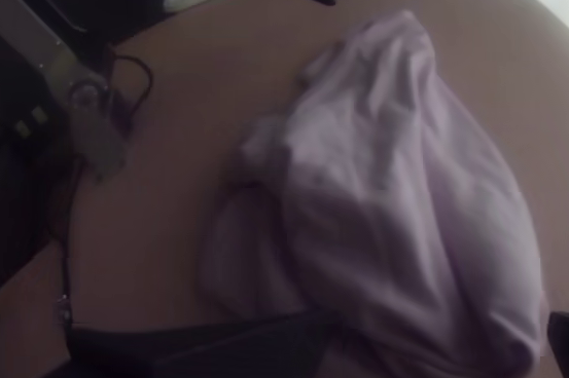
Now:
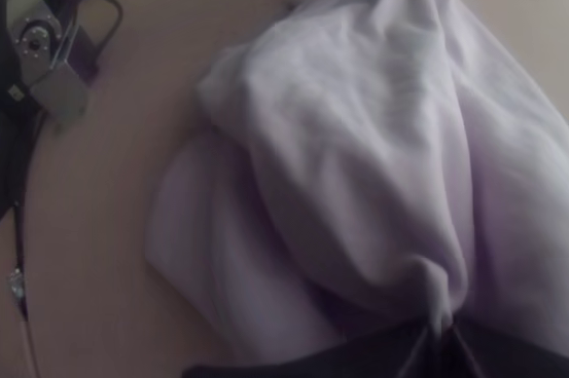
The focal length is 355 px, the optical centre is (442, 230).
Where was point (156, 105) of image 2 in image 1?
[194, 165]
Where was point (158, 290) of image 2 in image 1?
[208, 311]
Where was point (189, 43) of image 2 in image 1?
[216, 113]
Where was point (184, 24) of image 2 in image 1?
[209, 94]
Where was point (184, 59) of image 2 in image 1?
[214, 126]
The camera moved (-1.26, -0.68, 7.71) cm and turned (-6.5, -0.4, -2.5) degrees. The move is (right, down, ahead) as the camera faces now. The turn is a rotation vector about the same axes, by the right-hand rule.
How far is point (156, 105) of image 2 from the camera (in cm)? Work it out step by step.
In image 1: (194, 165)
Lens distortion: too large to triangulate
Depth by eye ≈ 20.0 cm
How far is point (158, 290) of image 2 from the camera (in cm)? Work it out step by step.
In image 1: (208, 311)
Lens distortion: too large to triangulate
Depth by eye ≈ 16.8 cm
